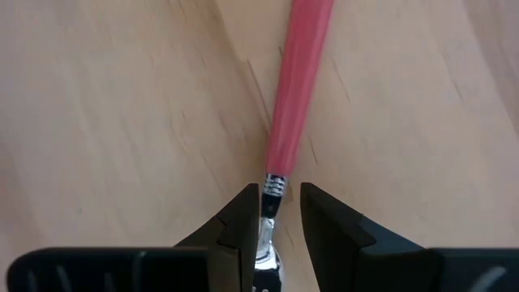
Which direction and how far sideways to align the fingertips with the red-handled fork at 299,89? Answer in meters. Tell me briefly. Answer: 0.008 metres right, roughly.
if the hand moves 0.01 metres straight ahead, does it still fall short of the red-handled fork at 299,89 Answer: Yes
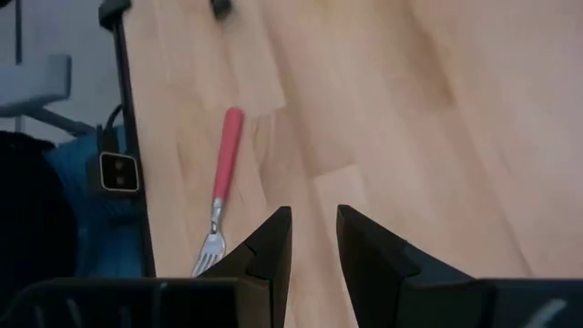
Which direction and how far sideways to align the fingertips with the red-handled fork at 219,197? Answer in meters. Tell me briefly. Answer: 0.081 metres left, roughly.
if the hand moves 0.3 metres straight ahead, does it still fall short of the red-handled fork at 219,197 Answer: No
